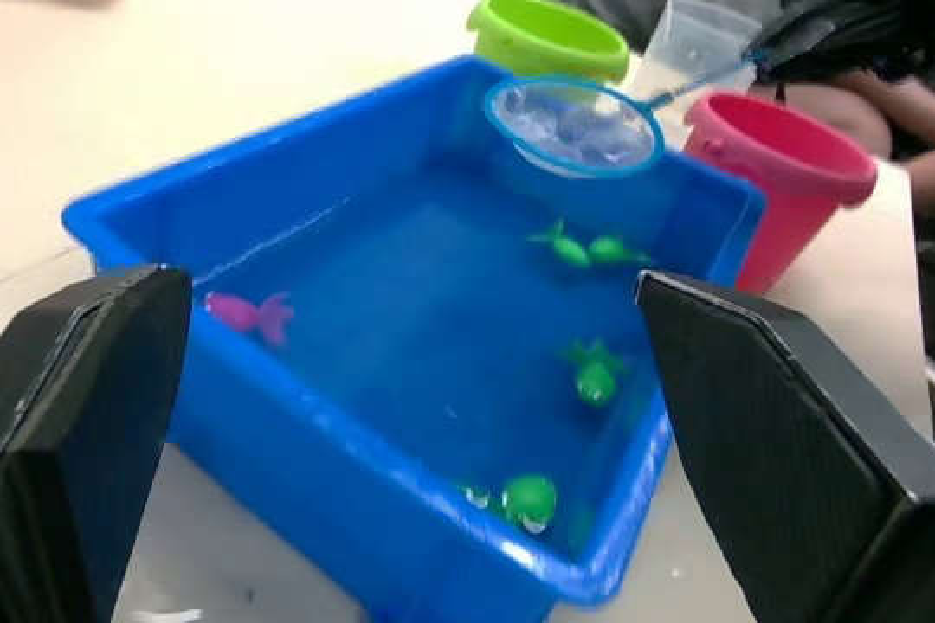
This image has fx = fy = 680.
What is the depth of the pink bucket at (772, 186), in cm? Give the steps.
Actual span ≈ 10.5 cm
Edges: (695, 104), (816, 234)
Span in the image = sqrt((816 - 695)^2 + (234 - 104)^2) = 178 px
Depth = focal length * actual span / span in the image = 680 * 10.5 / 178 = 40.1 cm
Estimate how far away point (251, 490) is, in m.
0.224
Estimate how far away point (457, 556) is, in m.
0.172
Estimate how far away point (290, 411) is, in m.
0.180
